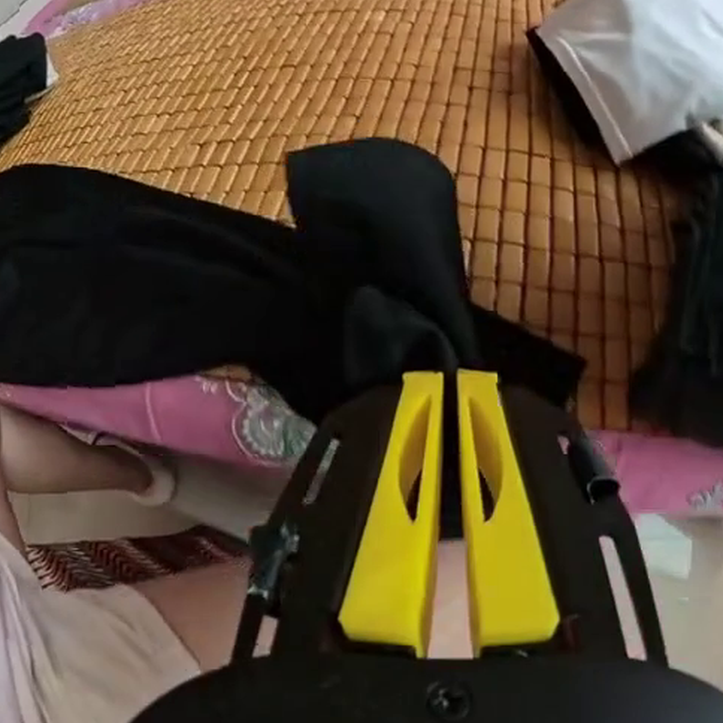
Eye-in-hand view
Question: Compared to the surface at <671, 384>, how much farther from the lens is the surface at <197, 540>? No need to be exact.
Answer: Roughly 41 centimetres.

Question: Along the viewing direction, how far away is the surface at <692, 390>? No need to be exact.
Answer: Roughly 23 centimetres.

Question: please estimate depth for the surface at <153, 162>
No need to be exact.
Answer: Roughly 47 centimetres.

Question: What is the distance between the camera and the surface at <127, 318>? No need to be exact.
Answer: Roughly 37 centimetres.

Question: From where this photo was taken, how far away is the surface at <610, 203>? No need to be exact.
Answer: Roughly 33 centimetres.

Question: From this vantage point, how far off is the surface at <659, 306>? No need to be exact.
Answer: Roughly 30 centimetres.

